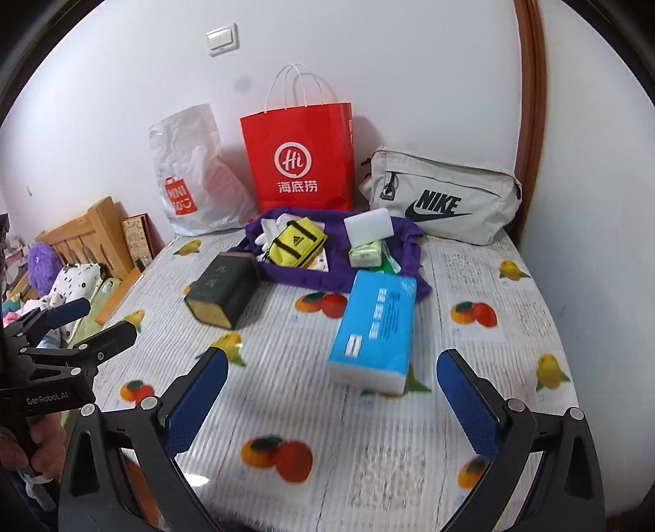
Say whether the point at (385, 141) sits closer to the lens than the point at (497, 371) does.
Nope.
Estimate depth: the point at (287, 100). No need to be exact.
About 515 mm.
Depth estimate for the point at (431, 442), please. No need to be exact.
About 224 mm.
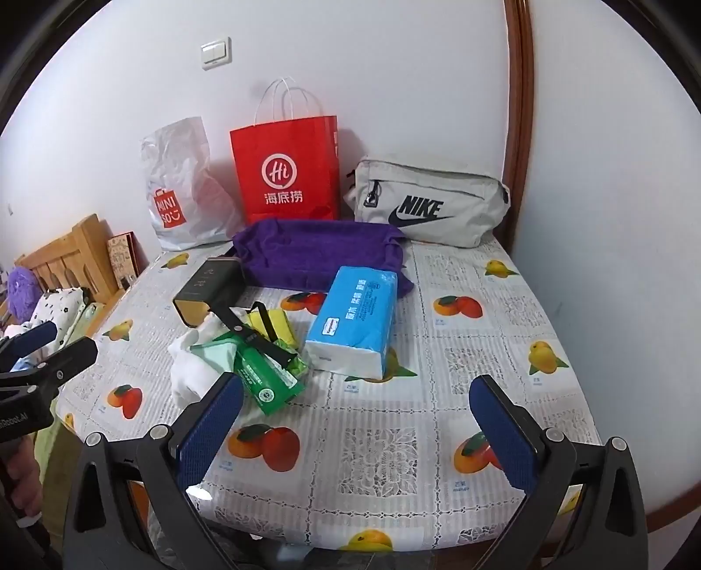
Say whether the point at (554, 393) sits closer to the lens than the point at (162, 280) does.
Yep.
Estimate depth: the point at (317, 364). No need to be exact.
About 326 mm.
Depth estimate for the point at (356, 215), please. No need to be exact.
About 612 mm.
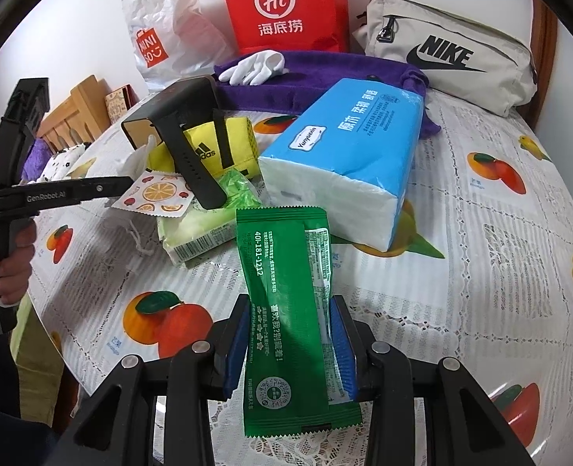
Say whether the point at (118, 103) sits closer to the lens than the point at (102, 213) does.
Nope.
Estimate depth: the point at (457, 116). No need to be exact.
About 253 mm.
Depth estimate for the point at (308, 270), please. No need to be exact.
About 124 mm.
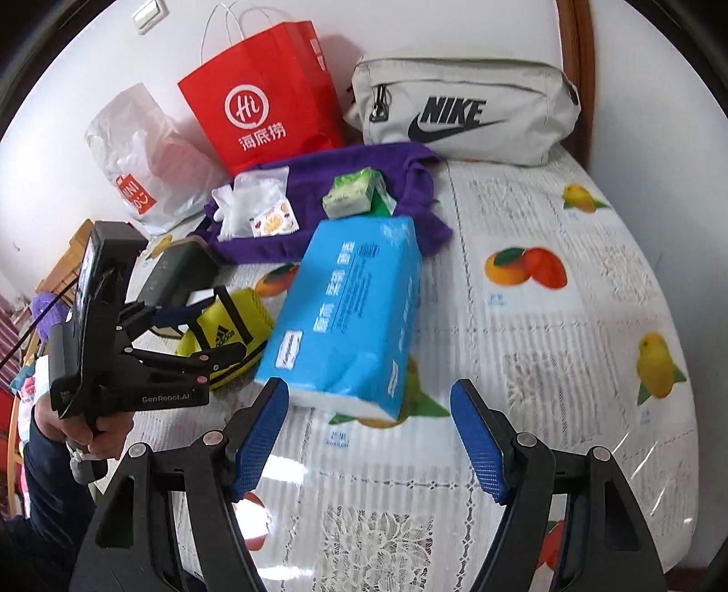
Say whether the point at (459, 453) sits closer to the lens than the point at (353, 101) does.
Yep.
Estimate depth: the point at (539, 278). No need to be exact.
About 225 mm.
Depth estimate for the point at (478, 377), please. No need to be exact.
About 193 mm.
